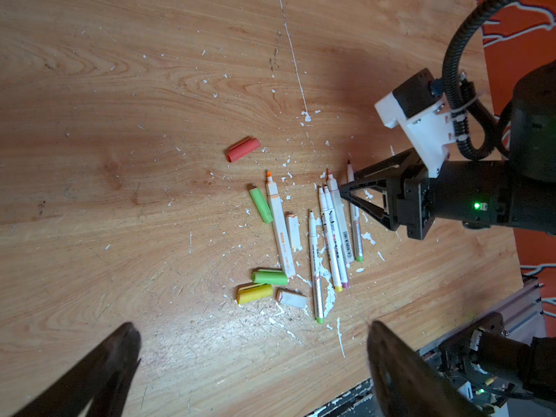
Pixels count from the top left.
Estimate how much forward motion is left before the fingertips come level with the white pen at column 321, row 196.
0.219 m

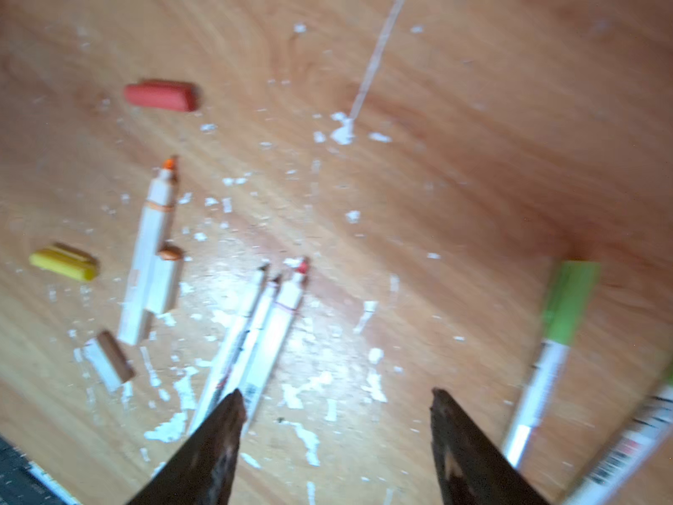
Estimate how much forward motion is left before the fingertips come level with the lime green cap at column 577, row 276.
0.058 m

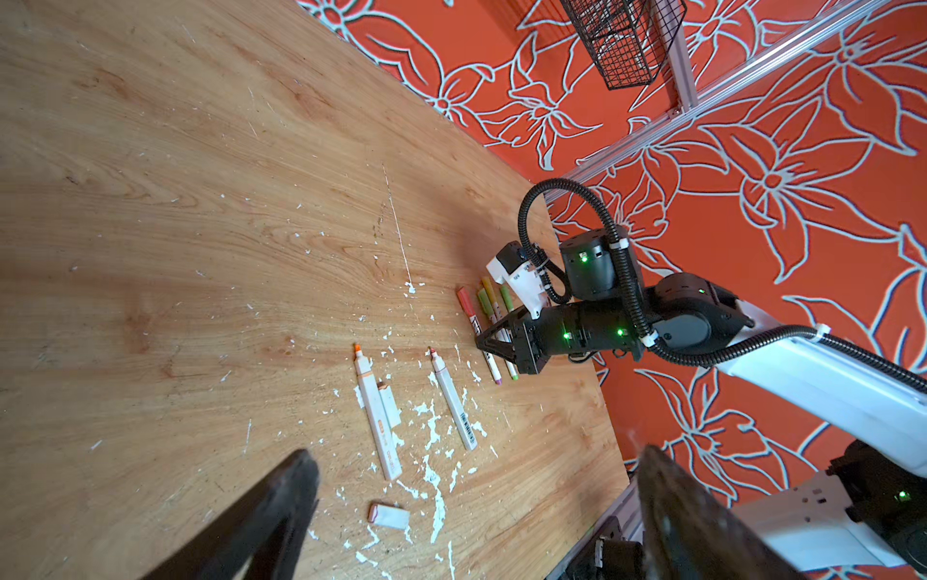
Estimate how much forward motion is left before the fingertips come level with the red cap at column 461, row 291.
0.361 m

